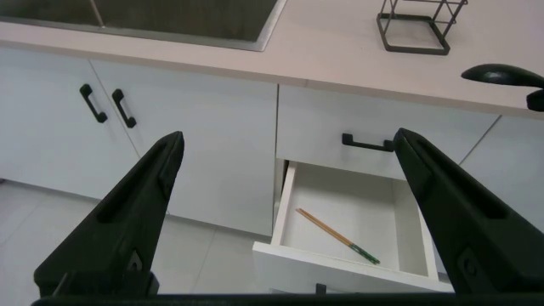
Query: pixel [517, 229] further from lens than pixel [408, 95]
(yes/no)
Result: No
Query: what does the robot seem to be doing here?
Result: it looks like it's working with a kitchen drawer, maybe to put something in, take something out or close it.
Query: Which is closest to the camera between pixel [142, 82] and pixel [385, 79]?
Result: Pixel [385, 79] is nearer the lens.
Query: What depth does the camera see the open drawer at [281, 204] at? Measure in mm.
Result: The camera is 624mm from the open drawer at [281, 204].
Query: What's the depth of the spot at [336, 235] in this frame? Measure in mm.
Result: Its depth is about 717mm.
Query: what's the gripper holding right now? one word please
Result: nothing
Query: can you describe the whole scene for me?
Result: it's a kitchen unit with white cabinets and drawers, black handles and a light pinkish countertop with a sink and a black wire rack on it. a lower drawer is pulled open, with a thin brown and green stick-like item inside. two black gripper fingers reach in from the sides, and the floor is pale tile.
